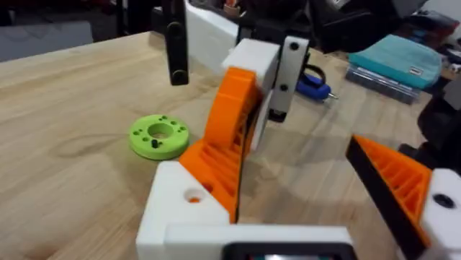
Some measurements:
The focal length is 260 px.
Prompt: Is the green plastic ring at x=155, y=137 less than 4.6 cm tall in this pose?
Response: yes

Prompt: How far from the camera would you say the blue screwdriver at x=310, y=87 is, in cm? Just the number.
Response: 60.4

